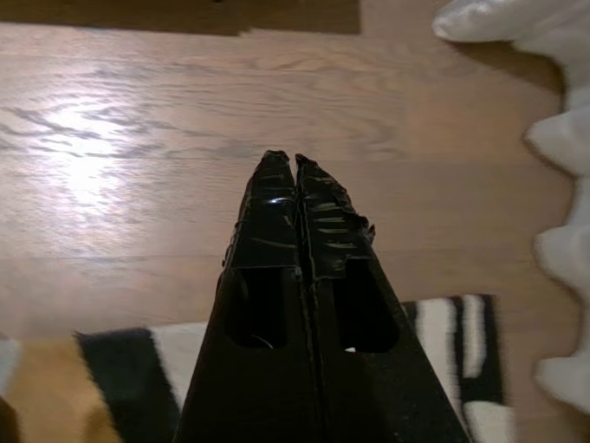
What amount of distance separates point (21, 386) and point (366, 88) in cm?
61.3

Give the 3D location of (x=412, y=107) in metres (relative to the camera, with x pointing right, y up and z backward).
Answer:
(0.175, 0.173, -0.855)

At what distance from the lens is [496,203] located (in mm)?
876

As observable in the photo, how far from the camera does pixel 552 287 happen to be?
880mm

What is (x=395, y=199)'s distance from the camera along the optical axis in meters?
0.822

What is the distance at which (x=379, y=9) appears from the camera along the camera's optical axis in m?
0.857

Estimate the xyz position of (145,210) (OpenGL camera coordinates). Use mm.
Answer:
(-194, 15, -705)

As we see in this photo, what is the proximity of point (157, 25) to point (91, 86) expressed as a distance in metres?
0.125

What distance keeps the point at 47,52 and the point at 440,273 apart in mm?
618

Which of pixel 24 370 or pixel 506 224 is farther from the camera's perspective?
pixel 506 224

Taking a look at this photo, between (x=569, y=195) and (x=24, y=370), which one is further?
(x=569, y=195)

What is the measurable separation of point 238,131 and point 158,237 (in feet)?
0.599

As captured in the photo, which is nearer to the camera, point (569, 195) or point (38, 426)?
point (38, 426)

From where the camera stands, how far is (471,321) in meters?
0.824

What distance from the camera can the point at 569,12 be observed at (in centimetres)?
79.9

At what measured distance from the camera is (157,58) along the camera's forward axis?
732 mm

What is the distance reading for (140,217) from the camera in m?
0.703

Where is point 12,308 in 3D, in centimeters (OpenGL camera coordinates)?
(-34.0, -10.4, -64.2)

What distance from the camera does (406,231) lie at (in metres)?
0.820

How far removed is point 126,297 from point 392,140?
0.440 meters

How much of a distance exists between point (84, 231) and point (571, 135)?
70.3cm
